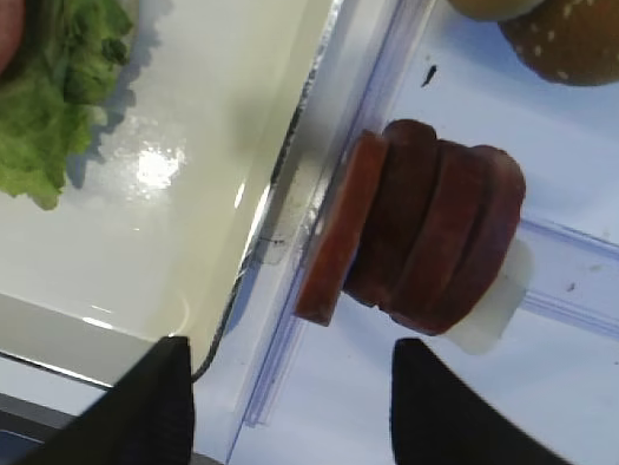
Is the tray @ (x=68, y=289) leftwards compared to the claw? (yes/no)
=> yes
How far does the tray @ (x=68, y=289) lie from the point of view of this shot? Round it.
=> 0.23 m
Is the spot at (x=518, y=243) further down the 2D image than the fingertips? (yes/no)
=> no
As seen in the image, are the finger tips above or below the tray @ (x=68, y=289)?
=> below
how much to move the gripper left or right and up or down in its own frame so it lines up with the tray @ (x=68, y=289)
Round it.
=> left by 0.09 m, down by 0.04 m
